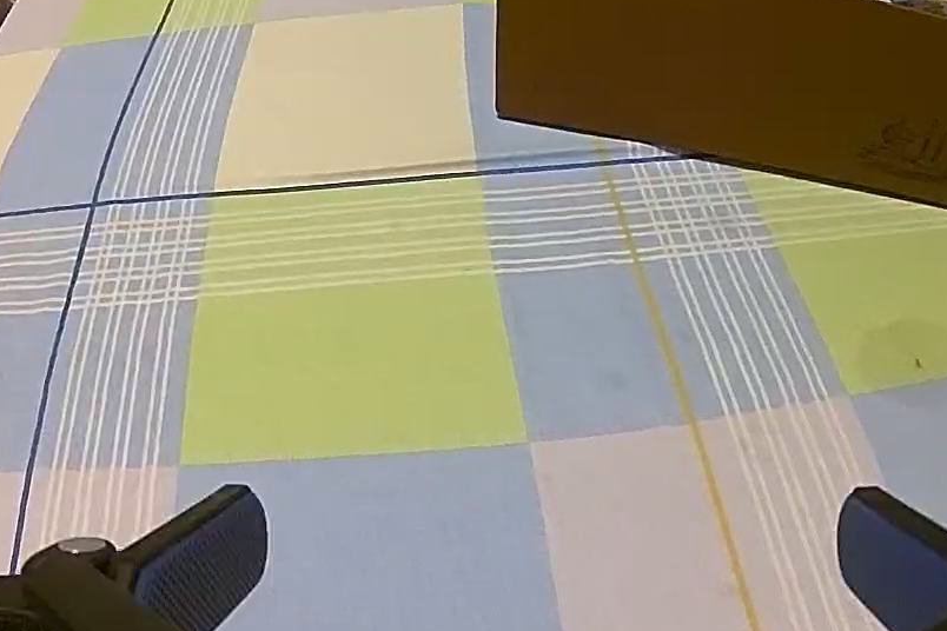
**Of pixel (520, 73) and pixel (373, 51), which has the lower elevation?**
pixel (373, 51)

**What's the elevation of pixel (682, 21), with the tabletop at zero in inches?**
3.3

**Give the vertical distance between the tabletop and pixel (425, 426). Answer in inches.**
0.0

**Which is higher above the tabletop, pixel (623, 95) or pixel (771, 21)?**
pixel (771, 21)

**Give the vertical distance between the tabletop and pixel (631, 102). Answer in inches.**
1.0

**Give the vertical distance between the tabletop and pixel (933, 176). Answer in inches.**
0.8

